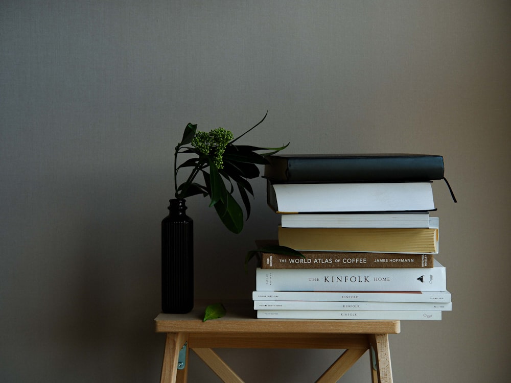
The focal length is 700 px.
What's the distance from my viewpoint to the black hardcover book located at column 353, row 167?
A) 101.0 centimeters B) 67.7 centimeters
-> A
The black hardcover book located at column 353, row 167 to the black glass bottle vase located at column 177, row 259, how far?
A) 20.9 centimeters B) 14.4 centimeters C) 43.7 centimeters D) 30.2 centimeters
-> D
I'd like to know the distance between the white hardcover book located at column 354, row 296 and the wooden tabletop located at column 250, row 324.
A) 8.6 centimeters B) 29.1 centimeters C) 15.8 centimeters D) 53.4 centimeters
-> C
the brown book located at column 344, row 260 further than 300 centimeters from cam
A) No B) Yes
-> A
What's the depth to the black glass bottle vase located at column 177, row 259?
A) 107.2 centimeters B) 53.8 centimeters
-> A
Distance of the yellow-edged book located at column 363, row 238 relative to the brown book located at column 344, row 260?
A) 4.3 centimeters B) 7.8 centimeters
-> A
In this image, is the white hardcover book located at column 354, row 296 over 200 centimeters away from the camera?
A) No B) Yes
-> A
